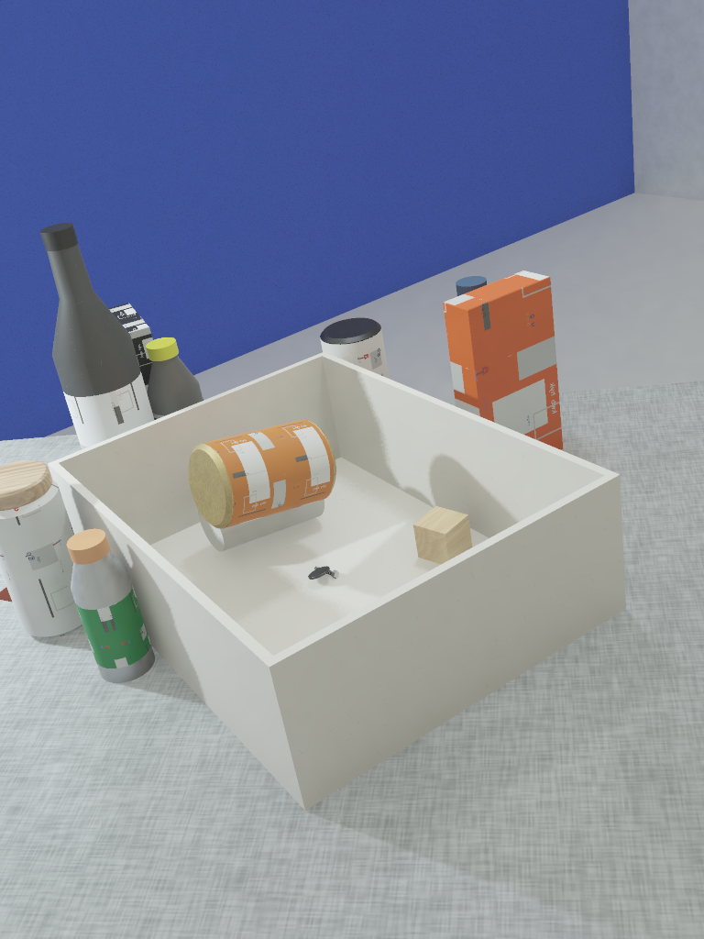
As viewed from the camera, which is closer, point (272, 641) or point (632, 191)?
point (272, 641)

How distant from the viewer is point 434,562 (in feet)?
2.968

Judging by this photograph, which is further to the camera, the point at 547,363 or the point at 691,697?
the point at 547,363

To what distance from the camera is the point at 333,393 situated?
1067mm

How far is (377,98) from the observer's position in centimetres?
385.5

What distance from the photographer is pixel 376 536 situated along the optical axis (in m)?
0.958

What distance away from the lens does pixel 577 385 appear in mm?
3146

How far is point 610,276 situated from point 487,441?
3.261 metres

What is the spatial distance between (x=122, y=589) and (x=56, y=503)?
0.363 feet

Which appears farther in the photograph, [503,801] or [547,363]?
[547,363]

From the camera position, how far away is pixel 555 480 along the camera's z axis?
0.811 meters

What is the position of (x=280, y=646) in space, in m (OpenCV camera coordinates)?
(-0.058, 0.142, 0.835)

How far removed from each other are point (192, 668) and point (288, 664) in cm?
17.2

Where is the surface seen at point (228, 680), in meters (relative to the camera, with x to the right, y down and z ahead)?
(-0.084, 0.145, 0.713)

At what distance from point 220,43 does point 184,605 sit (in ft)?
10.157

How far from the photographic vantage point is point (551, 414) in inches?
40.39

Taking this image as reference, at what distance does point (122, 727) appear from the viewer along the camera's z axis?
30.90 inches
